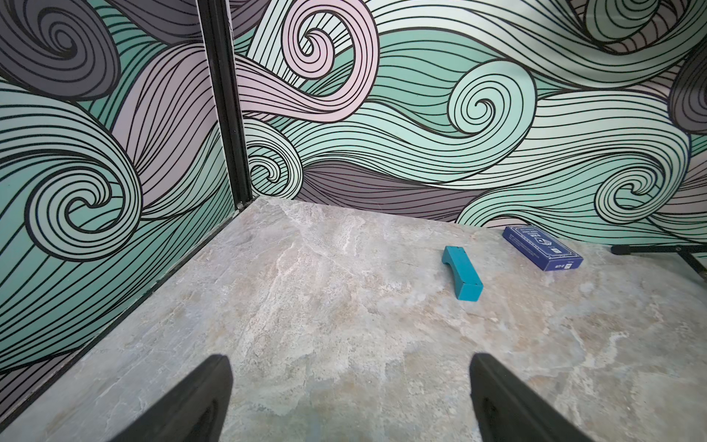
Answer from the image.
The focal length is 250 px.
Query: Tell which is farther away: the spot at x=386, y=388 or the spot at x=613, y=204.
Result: the spot at x=613, y=204
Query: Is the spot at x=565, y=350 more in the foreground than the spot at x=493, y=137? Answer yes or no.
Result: yes
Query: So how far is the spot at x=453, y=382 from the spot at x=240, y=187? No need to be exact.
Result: around 474 mm
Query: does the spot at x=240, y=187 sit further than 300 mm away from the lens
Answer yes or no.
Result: yes
